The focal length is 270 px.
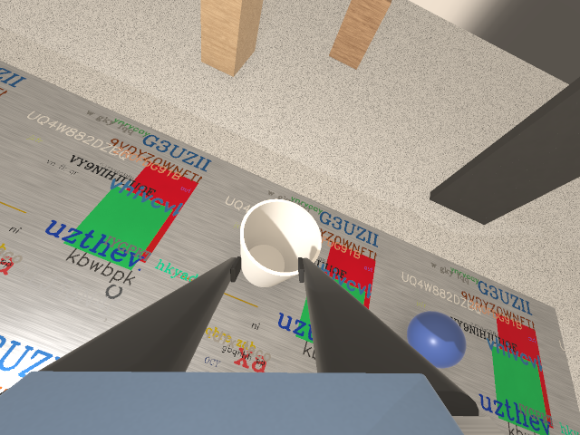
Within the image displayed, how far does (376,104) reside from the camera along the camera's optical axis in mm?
2092

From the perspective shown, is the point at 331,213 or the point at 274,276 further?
the point at 331,213

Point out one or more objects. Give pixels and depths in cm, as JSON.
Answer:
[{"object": "cup", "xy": [276, 241], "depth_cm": 30.8}, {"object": "ball", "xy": [437, 338], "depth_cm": 26.9}]

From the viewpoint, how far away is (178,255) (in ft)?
0.943

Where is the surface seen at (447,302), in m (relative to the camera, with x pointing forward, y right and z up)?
(0.354, 0.207, -0.111)

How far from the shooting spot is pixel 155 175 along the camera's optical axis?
324mm

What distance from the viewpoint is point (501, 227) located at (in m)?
1.809

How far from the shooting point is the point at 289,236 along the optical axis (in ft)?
0.953

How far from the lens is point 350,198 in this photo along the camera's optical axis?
5.106 ft

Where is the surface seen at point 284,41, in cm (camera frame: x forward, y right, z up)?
(215.4, -4.7, 140.9)

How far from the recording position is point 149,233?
0.950 feet

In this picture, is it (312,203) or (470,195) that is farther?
(470,195)

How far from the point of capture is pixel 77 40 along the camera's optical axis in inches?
61.04

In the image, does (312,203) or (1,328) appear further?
(312,203)

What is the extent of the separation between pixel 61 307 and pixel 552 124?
5.612ft

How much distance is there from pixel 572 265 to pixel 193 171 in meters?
2.555

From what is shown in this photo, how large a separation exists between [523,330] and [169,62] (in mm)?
2020

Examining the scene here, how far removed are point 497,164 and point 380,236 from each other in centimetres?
143.1
